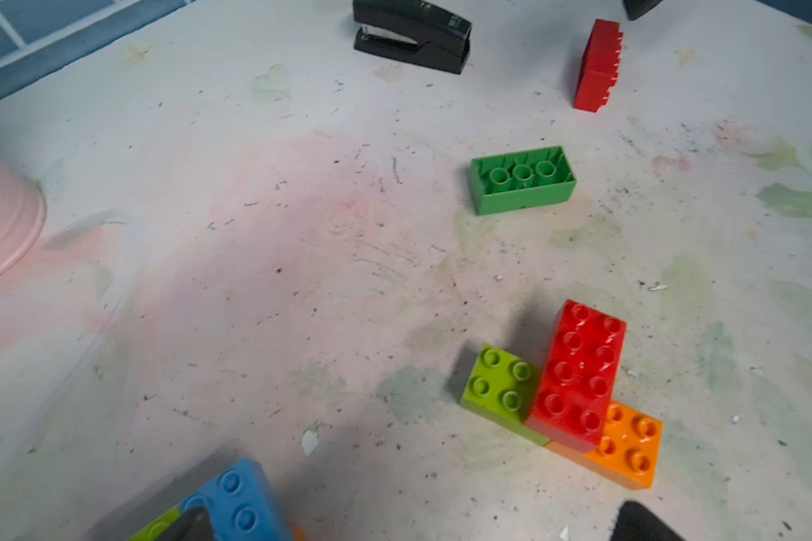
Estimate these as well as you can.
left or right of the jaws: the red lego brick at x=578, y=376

Right, I think.

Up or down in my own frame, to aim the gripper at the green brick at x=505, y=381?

In the end effector's frame, the vertical direction toward the green brick at x=505, y=381 is down.

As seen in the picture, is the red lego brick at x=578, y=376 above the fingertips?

Yes.

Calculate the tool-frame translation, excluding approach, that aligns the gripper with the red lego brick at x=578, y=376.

The gripper should go 7.9 cm to the right and 4.1 cm down.

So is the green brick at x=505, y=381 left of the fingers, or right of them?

Should be right.

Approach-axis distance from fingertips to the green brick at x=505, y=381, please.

Approximately 10.5 cm.

